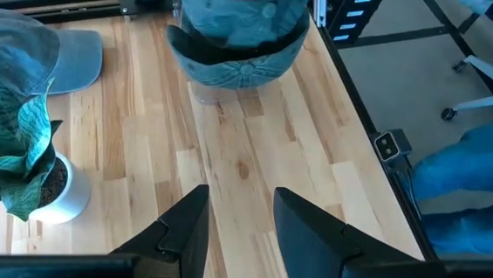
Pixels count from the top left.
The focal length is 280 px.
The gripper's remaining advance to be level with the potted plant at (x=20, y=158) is 18.7 centimetres.
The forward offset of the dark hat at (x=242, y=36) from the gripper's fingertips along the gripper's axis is 28.5 centimetres.
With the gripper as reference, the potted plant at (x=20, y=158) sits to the left.
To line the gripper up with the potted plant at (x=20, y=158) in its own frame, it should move 23.2 centimetres left and 5.6 centimetres down.
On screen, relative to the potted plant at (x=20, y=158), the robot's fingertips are lower.
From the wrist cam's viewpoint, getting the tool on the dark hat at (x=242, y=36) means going up.
